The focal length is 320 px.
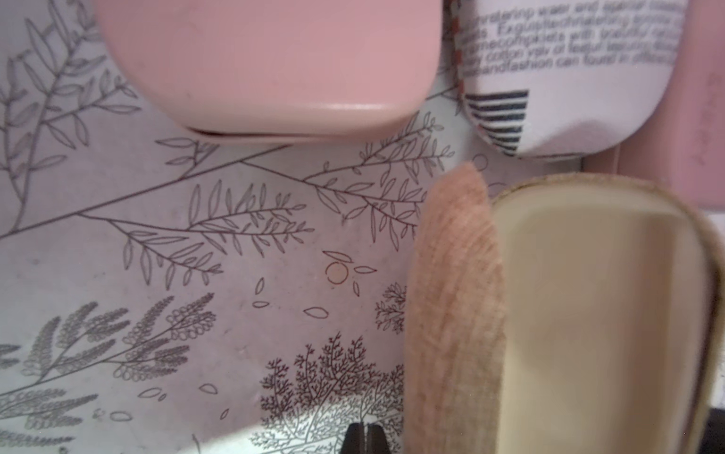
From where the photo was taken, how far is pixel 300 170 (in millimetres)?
99

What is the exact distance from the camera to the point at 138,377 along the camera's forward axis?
0.09m

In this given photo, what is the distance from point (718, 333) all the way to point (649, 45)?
2.64 inches

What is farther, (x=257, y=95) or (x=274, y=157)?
(x=274, y=157)

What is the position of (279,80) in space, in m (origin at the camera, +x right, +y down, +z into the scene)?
(-0.017, -0.027, 0.067)

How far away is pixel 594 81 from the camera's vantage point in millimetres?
83

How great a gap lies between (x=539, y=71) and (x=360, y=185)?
0.06m

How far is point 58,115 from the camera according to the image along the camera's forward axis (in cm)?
8.4

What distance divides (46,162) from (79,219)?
0.01 metres

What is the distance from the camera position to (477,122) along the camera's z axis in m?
0.10

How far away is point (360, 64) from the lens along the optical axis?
7.0 centimetres

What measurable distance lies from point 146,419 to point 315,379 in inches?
2.03

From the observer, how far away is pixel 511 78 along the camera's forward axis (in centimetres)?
8.4

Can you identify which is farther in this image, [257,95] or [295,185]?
[295,185]

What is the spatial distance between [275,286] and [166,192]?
0.127 feet

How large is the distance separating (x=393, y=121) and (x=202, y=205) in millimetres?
59

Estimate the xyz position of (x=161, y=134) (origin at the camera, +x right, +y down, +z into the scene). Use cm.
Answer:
(-5.4, -2.3, 9.0)

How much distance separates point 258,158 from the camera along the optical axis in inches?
3.79

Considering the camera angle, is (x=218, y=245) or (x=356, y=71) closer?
(x=356, y=71)

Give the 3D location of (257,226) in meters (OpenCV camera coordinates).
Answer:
(-0.032, 0.000, 0.098)

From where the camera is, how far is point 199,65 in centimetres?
6.4
